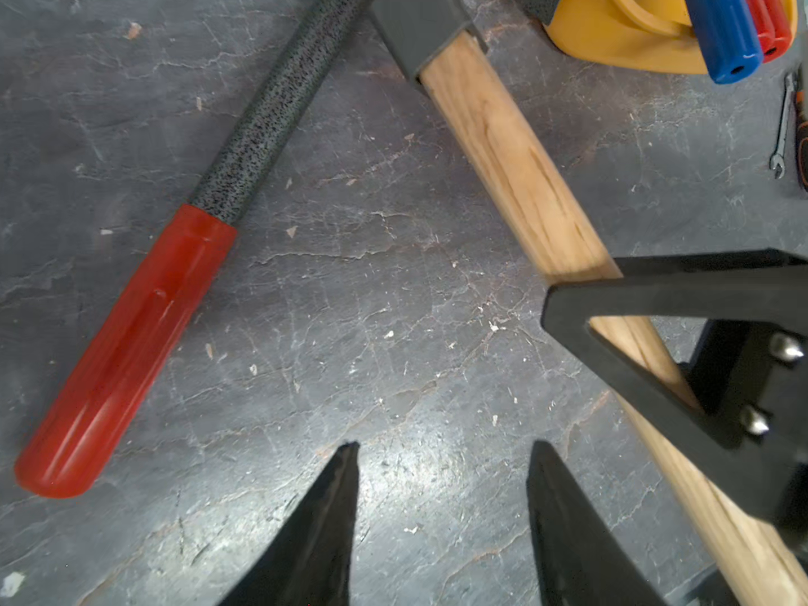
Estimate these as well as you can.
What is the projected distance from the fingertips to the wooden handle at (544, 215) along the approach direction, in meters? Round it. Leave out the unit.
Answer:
0.06
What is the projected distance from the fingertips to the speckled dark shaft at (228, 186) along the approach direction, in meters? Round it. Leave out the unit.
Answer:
0.10
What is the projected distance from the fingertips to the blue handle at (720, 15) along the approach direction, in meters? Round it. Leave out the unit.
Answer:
0.20
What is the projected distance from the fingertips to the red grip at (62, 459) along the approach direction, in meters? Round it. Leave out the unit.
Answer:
0.03
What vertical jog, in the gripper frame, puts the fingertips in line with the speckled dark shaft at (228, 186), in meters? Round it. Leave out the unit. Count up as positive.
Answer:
0.04
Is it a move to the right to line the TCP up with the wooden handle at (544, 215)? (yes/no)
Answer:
yes
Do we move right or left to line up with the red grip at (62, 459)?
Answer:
left
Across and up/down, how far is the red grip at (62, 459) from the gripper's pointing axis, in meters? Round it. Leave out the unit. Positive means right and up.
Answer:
[-0.14, -0.04]
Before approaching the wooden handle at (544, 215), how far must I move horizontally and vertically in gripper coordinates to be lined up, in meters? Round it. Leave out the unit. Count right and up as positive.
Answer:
[0.04, 0.04]
